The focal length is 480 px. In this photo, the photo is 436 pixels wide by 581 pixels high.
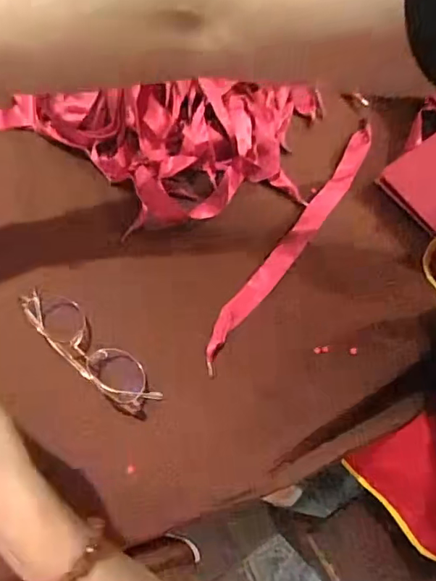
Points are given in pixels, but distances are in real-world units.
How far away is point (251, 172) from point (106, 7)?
22.1cm

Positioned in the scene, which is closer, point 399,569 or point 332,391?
point 332,391

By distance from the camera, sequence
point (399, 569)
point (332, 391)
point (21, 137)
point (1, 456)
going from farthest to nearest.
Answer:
point (399, 569), point (21, 137), point (332, 391), point (1, 456)

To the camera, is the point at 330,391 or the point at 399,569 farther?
the point at 399,569

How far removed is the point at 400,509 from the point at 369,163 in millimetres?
352

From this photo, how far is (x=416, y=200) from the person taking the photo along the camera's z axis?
49.1 centimetres

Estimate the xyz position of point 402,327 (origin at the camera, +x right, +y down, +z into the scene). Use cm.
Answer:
(15.7, 3.3, 42.5)

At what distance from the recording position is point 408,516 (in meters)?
0.493

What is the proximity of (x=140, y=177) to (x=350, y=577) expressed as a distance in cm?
51.8

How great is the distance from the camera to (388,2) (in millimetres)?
251

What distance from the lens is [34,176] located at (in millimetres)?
440

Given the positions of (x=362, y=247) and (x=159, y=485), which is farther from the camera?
(x=362, y=247)

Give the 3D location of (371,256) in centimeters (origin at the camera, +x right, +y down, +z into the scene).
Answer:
(14.1, -3.0, 46.1)

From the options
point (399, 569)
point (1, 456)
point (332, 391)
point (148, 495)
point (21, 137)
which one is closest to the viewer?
point (1, 456)

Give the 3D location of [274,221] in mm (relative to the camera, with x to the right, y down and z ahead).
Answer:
(54, -65, 479)

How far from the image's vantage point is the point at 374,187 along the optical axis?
1.606 ft

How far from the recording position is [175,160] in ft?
1.463

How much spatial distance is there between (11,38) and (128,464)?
28.9 cm

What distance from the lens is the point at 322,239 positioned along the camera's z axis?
1.515 ft

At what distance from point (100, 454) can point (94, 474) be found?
0.61 inches

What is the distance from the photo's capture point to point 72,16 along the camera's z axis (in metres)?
0.269

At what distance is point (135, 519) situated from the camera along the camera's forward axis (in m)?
0.339
